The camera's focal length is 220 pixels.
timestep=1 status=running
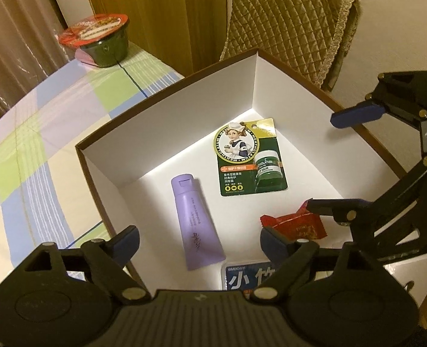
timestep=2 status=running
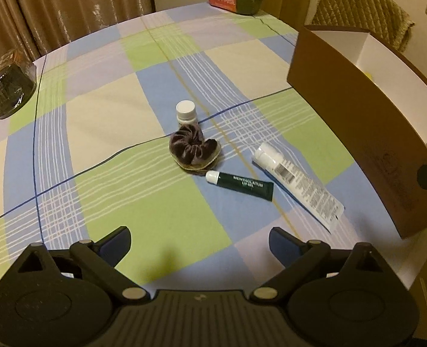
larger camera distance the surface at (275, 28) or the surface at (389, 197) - the surface at (275, 28)
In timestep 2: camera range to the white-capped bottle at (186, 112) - 0.273 m
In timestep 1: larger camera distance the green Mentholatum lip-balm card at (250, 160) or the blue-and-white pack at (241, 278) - the green Mentholatum lip-balm card
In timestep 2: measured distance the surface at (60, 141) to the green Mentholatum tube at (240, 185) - 0.286 m
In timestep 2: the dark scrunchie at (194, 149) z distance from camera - 0.256 m
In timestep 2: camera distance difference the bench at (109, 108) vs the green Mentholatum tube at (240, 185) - 0.069 m
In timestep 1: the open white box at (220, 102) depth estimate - 0.290 m
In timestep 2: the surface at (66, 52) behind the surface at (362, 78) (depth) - 0.209 m
